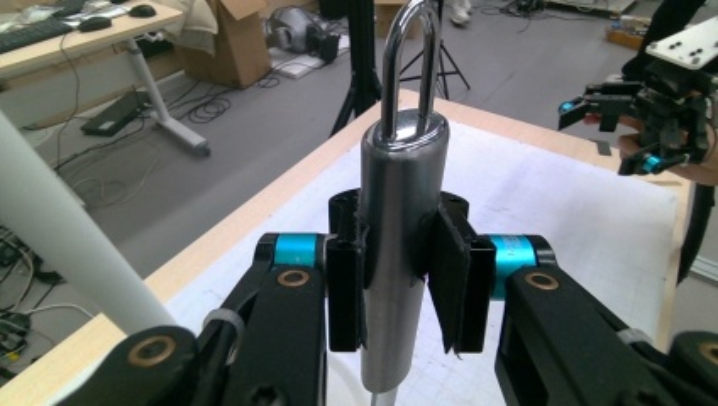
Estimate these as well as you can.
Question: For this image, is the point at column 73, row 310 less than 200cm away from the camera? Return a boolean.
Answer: True

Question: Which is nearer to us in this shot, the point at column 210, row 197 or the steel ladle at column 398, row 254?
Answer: The steel ladle at column 398, row 254 is nearer the lens.

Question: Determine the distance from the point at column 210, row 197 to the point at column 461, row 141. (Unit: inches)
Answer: Looks like 48.1in.

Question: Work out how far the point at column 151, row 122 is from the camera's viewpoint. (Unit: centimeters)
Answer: It's 207.5cm away.

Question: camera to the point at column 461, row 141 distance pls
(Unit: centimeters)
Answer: 70.0cm or so.

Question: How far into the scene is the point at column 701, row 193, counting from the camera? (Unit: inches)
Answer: 17.9in.

